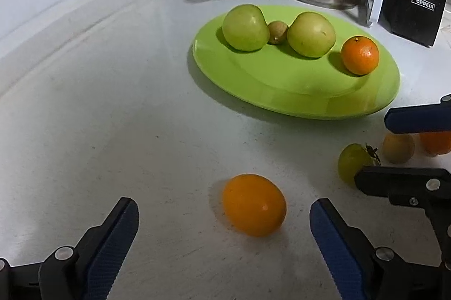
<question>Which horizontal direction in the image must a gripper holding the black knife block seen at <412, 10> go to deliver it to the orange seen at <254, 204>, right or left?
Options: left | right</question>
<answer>left</answer>
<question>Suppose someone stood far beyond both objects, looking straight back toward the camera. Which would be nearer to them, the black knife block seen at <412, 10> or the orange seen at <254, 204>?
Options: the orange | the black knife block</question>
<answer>the black knife block</answer>
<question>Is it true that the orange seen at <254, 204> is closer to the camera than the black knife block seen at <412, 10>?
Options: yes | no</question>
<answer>yes</answer>
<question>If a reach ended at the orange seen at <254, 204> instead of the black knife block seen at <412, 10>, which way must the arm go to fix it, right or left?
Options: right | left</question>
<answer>right</answer>
